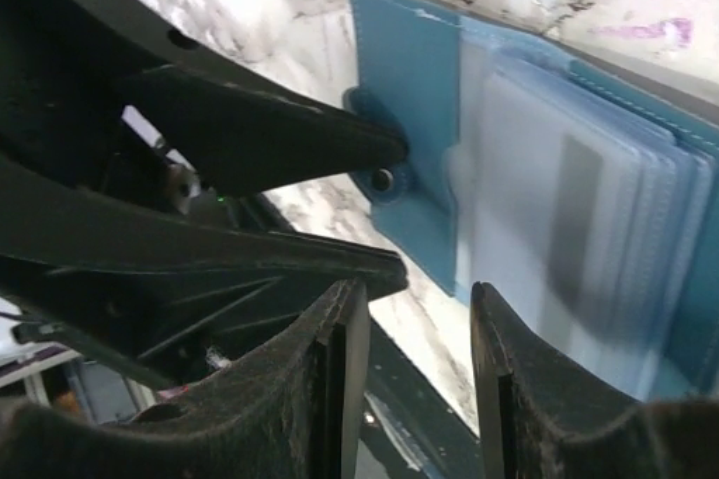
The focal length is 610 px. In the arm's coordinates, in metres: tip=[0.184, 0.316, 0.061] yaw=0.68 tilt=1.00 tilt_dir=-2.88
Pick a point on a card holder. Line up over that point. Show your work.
Card holder: at (569, 194)
Where the gripper would land: (528, 245)
Error right in the picture ≈ 0.015 m
Error up in the picture ≈ 0.023 m
Picture right, in the arm's axes = (cos(yaw), sin(yaw)) = (cos(0.68), sin(0.68)) = (0.778, 0.629)
Picture up, in the arm's axes = (-sin(yaw), cos(yaw)) = (-0.629, 0.778)
Move = error right × picture right + error up × picture up = 0.015 × (0.778, 0.629) + 0.023 × (-0.629, 0.778) = (-0.003, 0.027) m
New position = tip + move = (0.184, 0.316) + (-0.003, 0.027) = (0.181, 0.343) m
Distance to move = √((-0.003)² + 0.027²) = 0.027 m
Lined up before the move (within 0.02 m)? 0.027 ≥ 0.02, so no
